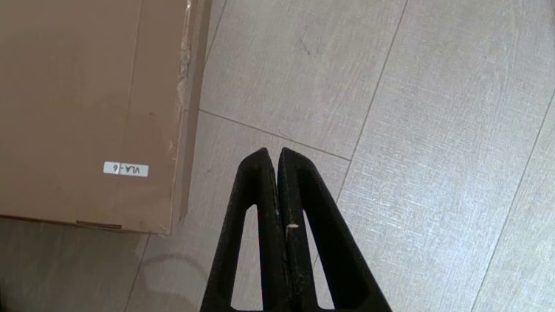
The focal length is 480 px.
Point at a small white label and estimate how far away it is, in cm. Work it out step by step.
Position in the image: (125, 168)
Edge pixels: (103, 167), (148, 171)
Size in the image = sqrt((148 - 103)**2 + (171 - 167)**2) = 45 px
Physical size ~ 4.3 cm
Depth = focal length * physical size / size in the image = 480 * 4.3 / 45 = 45.9 cm
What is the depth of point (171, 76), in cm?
45.7
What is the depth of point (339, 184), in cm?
64.1
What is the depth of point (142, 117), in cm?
45.6
